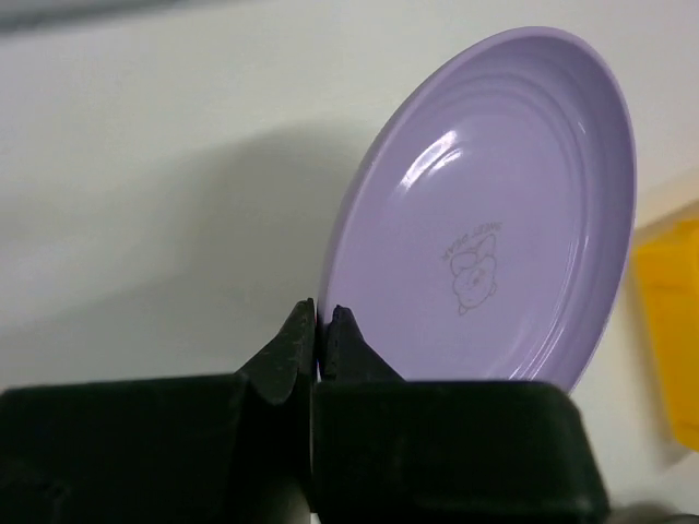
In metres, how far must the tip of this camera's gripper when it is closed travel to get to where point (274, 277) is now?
0.145

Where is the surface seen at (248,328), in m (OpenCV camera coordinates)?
(-0.069, 0.043, 0.281)

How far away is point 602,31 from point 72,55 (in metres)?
0.421

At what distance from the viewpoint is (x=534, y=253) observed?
0.213 meters

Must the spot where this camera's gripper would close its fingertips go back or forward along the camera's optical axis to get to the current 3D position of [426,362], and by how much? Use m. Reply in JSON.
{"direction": "forward", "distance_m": 0.036}

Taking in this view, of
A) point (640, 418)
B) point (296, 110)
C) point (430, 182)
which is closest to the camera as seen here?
point (430, 182)

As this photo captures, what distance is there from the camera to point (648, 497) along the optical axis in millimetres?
433

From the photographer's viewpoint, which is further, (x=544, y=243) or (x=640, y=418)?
(x=640, y=418)

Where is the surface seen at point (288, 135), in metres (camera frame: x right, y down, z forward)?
(-0.043, -0.085, 0.286)

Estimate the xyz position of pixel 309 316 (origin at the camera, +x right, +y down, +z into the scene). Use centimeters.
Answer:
(-1.3, 1.6, 12.8)

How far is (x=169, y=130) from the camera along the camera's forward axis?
0.851 feet

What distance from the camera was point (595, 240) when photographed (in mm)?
228

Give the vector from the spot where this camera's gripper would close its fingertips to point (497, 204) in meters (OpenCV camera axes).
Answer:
(0.071, -0.044, 0.041)

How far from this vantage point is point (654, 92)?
1.350 ft

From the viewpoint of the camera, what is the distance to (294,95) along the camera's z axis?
0.286m

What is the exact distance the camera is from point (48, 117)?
0.237 m

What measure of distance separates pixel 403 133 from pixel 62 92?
211 millimetres

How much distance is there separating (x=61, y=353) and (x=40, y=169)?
0.104 m

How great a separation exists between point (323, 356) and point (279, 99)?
231mm

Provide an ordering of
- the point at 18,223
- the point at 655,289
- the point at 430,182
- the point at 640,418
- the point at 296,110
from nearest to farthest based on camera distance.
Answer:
the point at 430,182 → the point at 18,223 → the point at 296,110 → the point at 655,289 → the point at 640,418

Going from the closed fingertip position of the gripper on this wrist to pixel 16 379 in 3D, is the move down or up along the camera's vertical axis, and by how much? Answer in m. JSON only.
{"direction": "down", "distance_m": 0.047}

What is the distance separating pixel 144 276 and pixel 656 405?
488 mm

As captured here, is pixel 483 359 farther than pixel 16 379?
No

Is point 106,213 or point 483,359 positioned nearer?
point 483,359

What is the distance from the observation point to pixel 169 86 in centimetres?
25.9

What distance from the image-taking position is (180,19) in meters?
0.259
